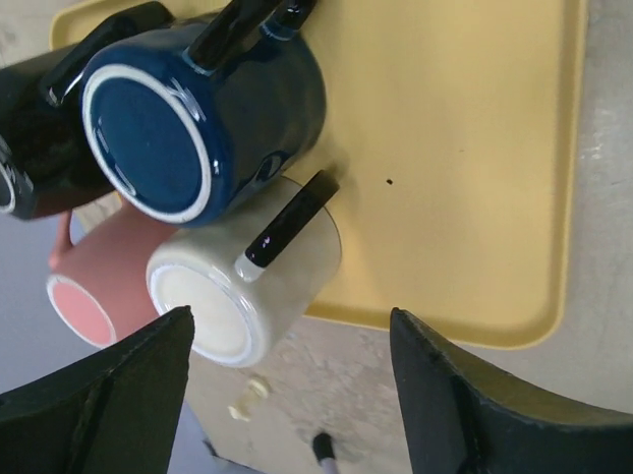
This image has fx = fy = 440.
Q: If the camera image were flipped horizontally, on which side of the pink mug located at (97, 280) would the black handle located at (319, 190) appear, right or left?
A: left
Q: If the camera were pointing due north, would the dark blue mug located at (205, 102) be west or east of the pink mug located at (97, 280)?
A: east
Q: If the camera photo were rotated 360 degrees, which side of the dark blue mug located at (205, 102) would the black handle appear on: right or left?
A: right
